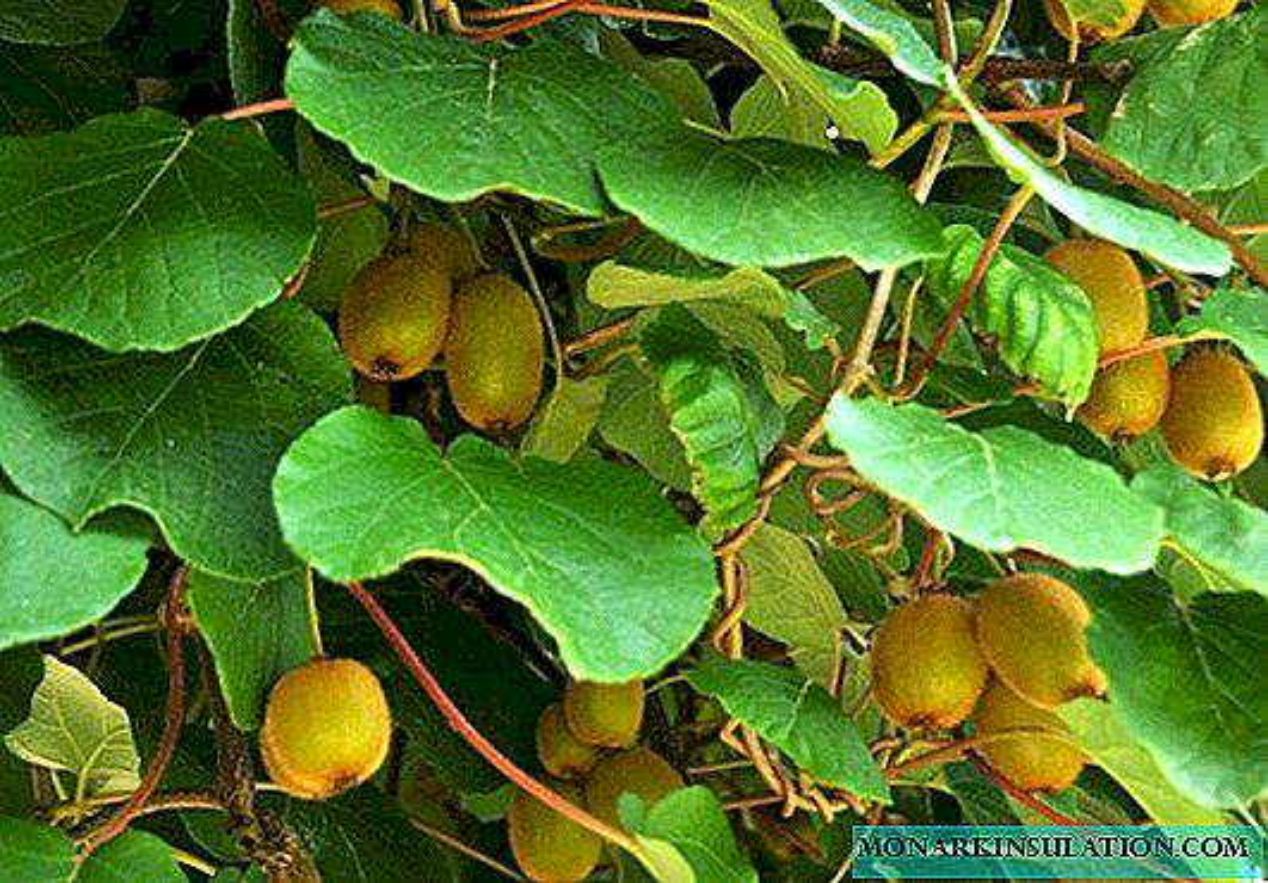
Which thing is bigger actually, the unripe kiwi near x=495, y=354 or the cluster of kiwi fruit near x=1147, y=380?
the cluster of kiwi fruit
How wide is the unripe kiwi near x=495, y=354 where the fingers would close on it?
3.9 cm
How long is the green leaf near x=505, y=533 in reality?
15.5 cm
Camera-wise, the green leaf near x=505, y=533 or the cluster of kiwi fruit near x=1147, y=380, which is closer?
the green leaf
